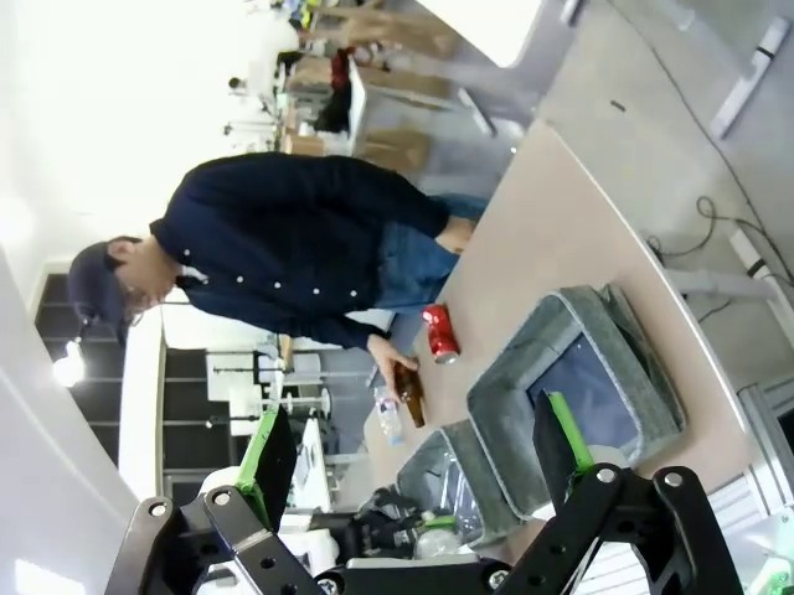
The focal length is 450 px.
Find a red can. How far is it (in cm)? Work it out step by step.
Position in the image: (444, 350)
Opposite edges: (431, 305), (448, 362)
Apparent span = √((448 − 431)² + (362 − 305)²) = 59 px
True span ≈ 12.6 cm
Distance from the camera = focal length × true span / apparent span = 450 × 12.6 / 59 = 96.1 cm
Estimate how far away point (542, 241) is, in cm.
68.3
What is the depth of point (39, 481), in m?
1.965
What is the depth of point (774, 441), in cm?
33.4
